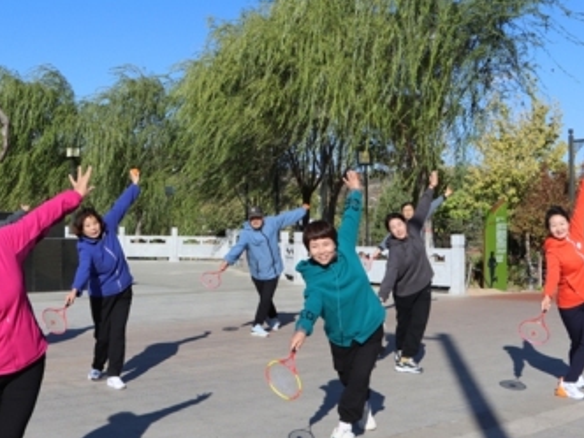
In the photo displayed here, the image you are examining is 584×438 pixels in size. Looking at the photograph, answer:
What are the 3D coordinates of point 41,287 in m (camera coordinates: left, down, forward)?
(4.54, 1.25, 17.45)

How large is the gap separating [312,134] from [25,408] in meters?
20.2

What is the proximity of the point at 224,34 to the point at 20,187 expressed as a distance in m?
14.2

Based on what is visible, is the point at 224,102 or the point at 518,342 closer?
the point at 518,342

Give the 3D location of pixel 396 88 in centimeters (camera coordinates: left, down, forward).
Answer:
(-226, -284, 2165)

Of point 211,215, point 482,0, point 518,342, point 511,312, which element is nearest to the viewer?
point 518,342

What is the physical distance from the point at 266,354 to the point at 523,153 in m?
32.1

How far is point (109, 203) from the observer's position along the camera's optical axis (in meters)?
34.4

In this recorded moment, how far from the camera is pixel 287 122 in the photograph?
78.9ft

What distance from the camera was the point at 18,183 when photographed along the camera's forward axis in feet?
121

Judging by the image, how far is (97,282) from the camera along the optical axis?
27.4 feet

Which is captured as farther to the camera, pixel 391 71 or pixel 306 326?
pixel 391 71

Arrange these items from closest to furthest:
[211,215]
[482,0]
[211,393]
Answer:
[211,393]
[482,0]
[211,215]

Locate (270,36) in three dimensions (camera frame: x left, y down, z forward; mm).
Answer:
(523, -4372, 23384)

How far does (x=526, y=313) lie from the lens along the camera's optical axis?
16.1 meters

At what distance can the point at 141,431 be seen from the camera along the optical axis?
6.77 metres

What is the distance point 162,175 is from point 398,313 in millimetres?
25062

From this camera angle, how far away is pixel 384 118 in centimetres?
2169

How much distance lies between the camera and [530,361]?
10.7m

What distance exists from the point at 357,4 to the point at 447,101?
2939 mm

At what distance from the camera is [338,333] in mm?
6275

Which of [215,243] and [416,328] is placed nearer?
[416,328]

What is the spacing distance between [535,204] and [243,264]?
10207mm
